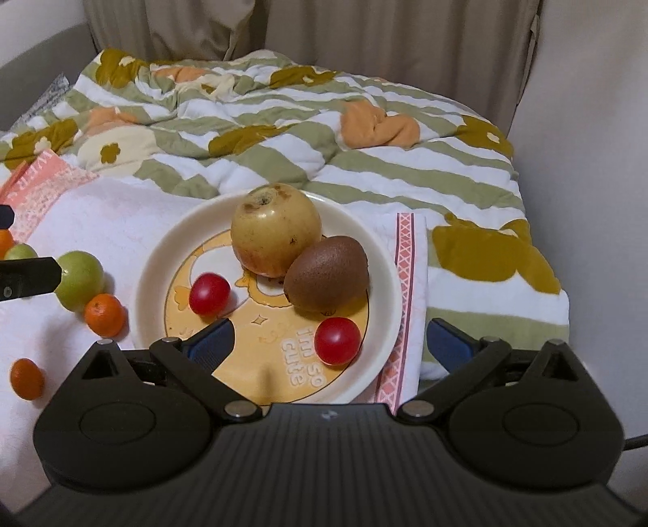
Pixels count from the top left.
**Question:** How far does point column 97, row 86 lie from the point of view of this shot?
**Answer:** 77.7cm

**Question:** Identify the one closer to the camera: point column 340, row 160 or point column 241, row 172.
**Answer:** point column 241, row 172

**Question:** Could you estimate how far point column 384, row 54 is from the camera?
**Answer:** 105.1cm

**Question:** Compute the depth of point column 169, row 32 in camera coordinates.
**Answer:** 97.1cm

**Question:** Any idea how far point column 182, row 43 is from point column 241, row 172?
**Answer:** 104.7cm

**Question:** Which sits further from the lens, point column 109, row 158 or point column 182, row 43?
**Answer:** point column 182, row 43

**Question:** What's the as-the-crow-flies distance from point column 340, row 160 to point column 109, row 158?
**Answer:** 61.4cm

